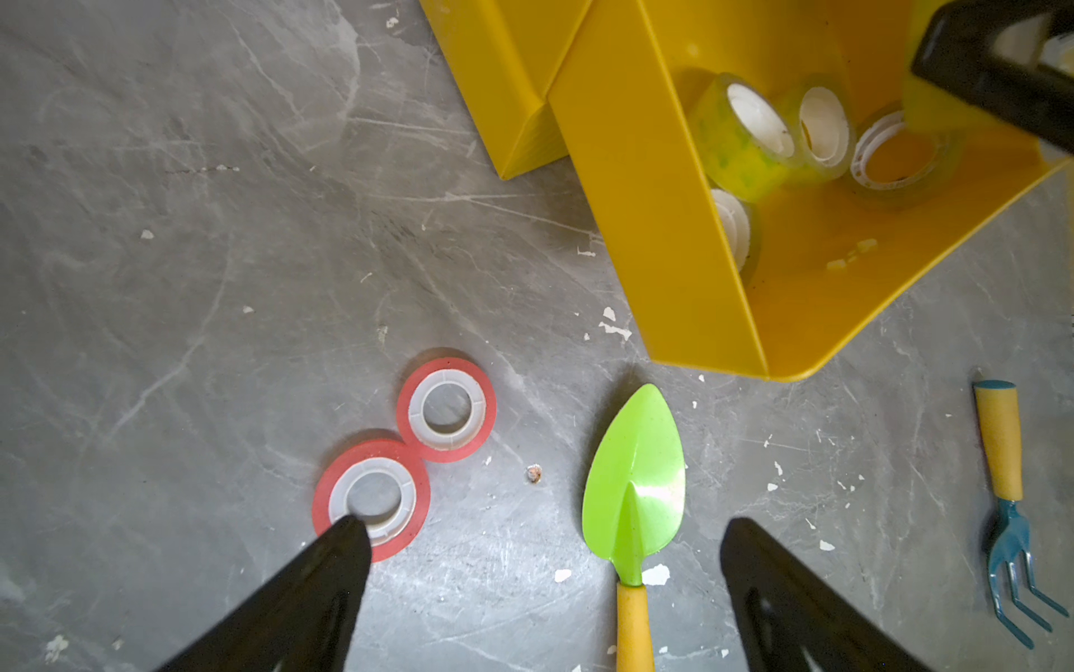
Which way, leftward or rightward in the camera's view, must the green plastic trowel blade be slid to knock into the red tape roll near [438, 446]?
leftward
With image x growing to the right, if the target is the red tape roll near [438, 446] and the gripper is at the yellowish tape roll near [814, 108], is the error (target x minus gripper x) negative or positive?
negative
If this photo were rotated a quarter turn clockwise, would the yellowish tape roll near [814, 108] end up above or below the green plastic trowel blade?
below
